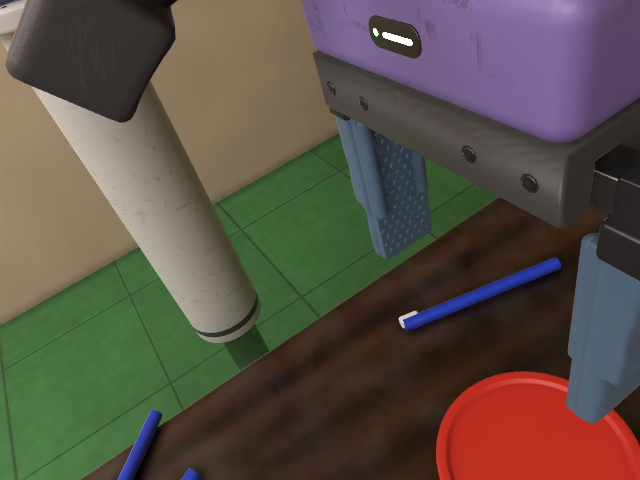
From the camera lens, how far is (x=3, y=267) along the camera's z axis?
1.617 m

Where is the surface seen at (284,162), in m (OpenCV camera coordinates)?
(-0.138, -0.302, 1.991)

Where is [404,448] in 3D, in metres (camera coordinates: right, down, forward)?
(0.054, 0.134, 0.329)

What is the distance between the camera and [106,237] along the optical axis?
1.751m

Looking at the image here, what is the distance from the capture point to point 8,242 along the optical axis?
1.588 meters

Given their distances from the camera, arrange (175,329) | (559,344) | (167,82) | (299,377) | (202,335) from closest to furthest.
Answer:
(559,344)
(299,377)
(202,335)
(175,329)
(167,82)

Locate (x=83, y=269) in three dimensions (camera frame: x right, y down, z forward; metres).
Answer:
(-0.816, 0.102, 1.763)

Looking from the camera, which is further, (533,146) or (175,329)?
(175,329)

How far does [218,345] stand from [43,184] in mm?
744

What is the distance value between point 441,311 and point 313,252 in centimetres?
120.3

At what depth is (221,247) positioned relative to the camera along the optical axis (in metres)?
0.725

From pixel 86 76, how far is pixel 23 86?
1.575m

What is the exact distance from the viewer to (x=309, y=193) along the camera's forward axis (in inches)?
71.45

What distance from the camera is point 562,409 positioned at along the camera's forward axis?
266 millimetres

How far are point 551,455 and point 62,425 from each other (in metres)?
1.398

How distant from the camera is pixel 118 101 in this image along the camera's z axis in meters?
0.101

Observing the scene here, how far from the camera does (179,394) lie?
52.00 inches

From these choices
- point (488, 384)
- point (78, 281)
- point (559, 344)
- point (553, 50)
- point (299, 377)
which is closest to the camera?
point (553, 50)

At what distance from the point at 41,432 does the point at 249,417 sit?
4.070ft

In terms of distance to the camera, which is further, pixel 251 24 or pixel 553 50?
pixel 251 24

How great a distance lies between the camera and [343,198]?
174.6 cm

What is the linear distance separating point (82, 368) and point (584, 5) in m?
1.620
